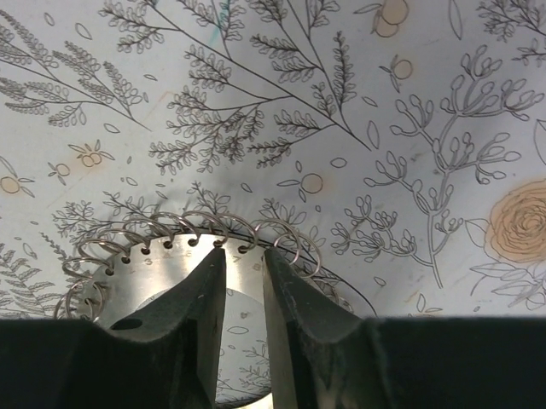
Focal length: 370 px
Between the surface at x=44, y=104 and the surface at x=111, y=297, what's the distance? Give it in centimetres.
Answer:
Best guess: 9.6 centimetres.
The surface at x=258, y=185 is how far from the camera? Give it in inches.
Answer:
I'd estimate 6.2 inches.
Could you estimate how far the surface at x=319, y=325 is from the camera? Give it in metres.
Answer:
I'd say 0.072 metres.
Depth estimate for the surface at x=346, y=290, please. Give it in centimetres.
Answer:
Approximately 17.8 centimetres.
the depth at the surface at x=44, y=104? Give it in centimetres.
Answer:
Close to 14.4 centimetres.
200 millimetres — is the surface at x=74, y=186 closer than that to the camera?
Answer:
yep
